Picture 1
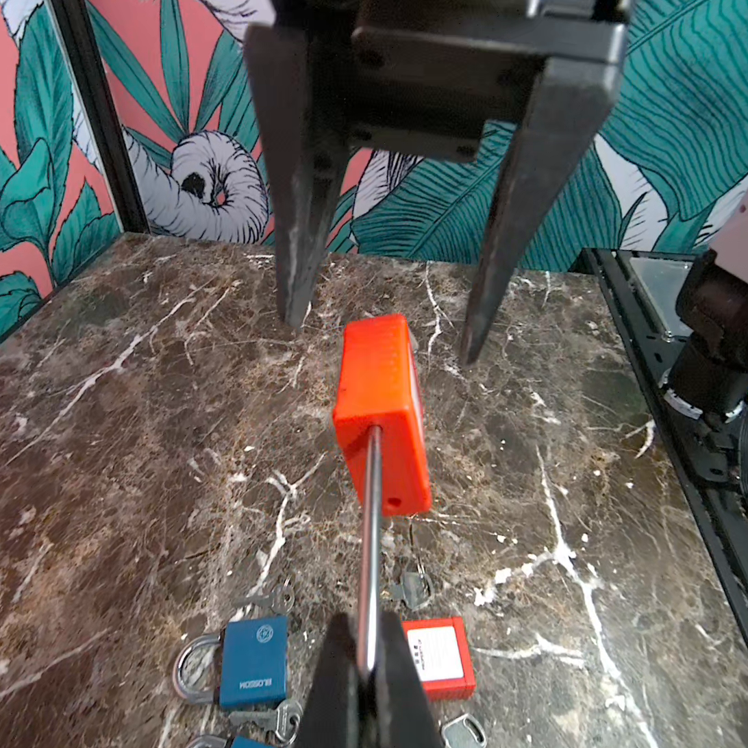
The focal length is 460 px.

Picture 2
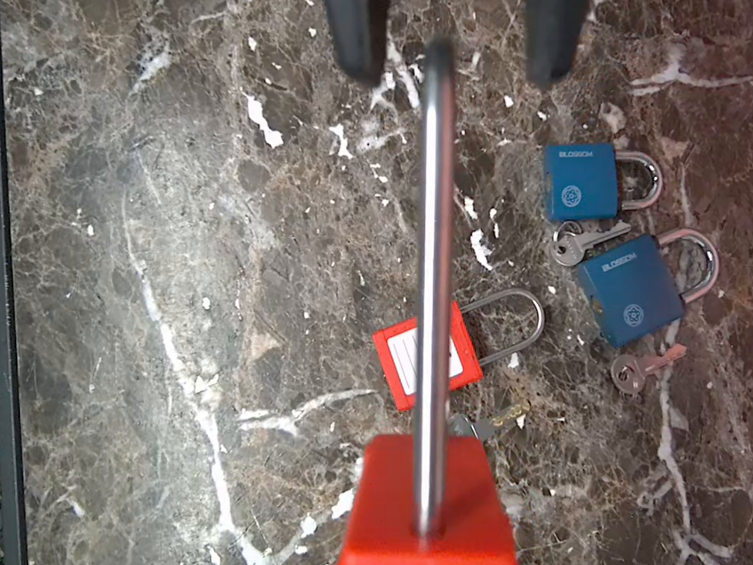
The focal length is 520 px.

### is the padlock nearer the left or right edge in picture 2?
right

